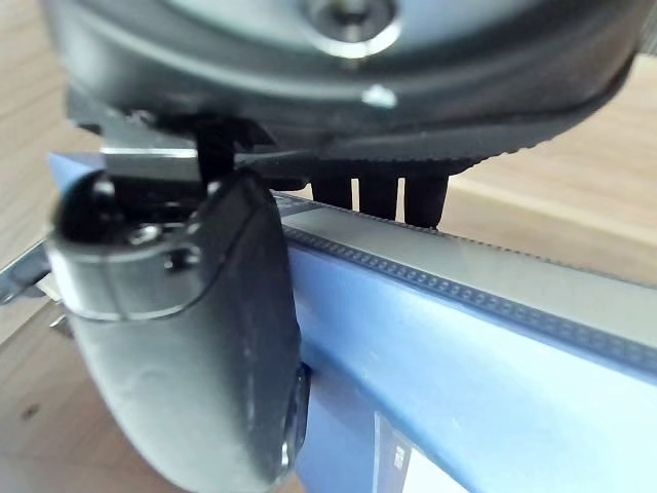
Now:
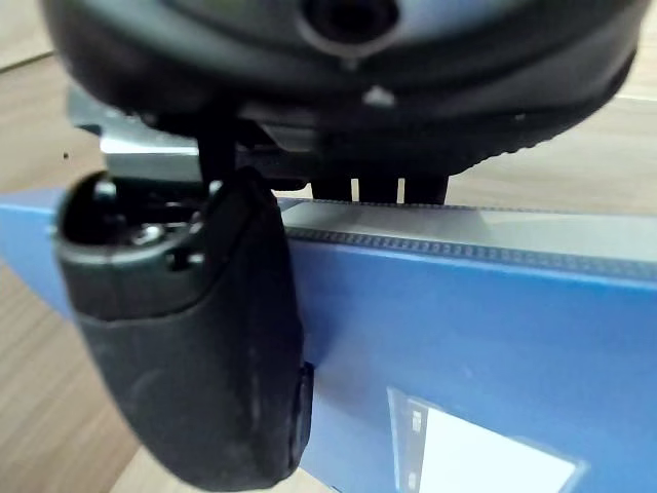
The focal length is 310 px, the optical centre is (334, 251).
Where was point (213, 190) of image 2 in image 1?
on the gripper
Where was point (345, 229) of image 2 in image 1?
moved
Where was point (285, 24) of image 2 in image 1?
on the gripper
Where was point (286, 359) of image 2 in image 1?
on the gripper
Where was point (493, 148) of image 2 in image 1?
on the gripper
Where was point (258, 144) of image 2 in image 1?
on the gripper
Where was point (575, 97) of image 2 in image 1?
on the gripper
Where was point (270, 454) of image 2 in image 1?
on the gripper
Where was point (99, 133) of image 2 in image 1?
on the gripper
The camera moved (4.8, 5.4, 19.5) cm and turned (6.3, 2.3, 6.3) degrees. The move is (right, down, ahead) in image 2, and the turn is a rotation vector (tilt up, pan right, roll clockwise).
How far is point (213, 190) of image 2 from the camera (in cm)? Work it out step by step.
Same point in image 1: it moves with the camera, so can't triangulate
Estimated depth ≈ 6.0 cm
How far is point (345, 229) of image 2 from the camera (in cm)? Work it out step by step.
Same point in image 1: it moved, so can't triangulate
Estimated depth ≈ 7.6 cm
